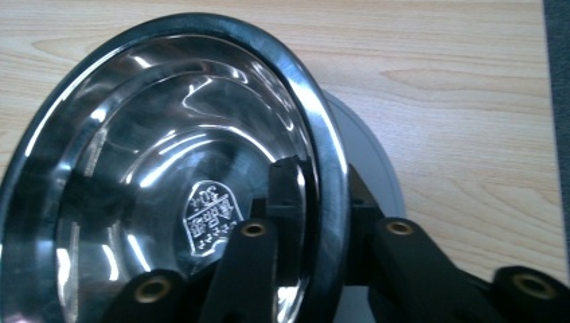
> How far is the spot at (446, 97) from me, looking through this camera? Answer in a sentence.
The range from the camera to the spot at (446, 97) is 0.149 m.
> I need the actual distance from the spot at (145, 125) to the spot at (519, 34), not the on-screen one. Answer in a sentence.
The straight-line distance between the spot at (145, 125) and the spot at (519, 34) is 0.204 m.
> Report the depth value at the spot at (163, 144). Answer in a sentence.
The camera is separated from the spot at (163, 144) by 0.158 m.
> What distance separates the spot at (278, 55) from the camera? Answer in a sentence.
In camera coordinates, the spot at (278, 55) has a depth of 0.088 m.
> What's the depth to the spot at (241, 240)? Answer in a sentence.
The distance between the lens and the spot at (241, 240) is 0.066 m.
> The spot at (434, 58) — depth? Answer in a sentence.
The spot at (434, 58) sits 0.155 m from the camera.
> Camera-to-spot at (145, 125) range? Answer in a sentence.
The range from the camera to the spot at (145, 125) is 0.154 m.
